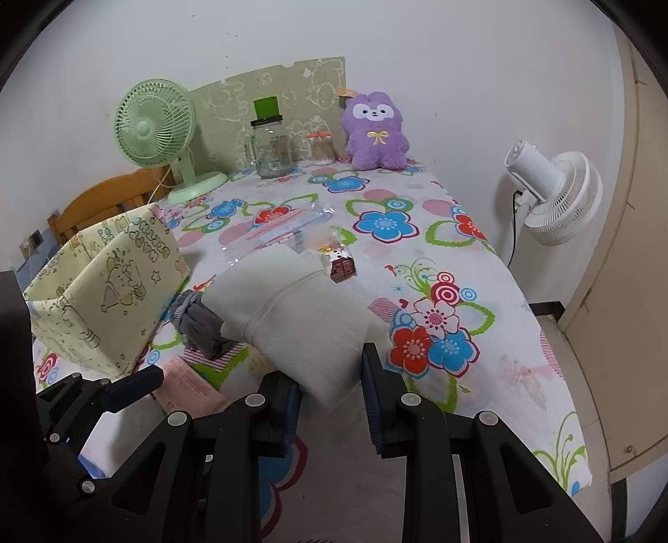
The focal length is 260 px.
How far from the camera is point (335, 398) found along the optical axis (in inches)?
3.87

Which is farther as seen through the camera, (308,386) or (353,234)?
(353,234)

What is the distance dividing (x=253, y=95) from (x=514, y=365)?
0.74 meters

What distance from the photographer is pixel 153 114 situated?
34.0 cm

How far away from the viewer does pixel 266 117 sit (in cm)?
44.6

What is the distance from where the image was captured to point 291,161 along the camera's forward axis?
0.54 m

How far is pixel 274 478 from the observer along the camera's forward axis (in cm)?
11.4

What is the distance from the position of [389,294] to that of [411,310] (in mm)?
25

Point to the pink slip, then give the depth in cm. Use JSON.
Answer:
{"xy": [192, 388], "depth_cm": 15.2}

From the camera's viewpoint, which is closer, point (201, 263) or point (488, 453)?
point (488, 453)

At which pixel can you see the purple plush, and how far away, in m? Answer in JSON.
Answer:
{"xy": [375, 129], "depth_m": 0.463}

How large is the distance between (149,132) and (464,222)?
0.61 m

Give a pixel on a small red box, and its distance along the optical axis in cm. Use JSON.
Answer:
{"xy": [342, 267], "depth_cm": 22.7}

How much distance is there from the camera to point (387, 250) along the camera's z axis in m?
0.27

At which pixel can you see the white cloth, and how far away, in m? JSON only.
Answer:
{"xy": [292, 309], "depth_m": 0.107}

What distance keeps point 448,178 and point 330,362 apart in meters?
0.71

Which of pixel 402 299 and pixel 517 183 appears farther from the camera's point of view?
pixel 517 183

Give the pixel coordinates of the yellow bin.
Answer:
(109,287)

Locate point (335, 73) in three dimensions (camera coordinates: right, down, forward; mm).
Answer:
(8, -524, 473)

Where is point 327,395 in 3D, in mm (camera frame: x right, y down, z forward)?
(-2, 43, 94)

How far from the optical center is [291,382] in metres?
0.09

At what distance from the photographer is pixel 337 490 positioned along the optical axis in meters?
0.11
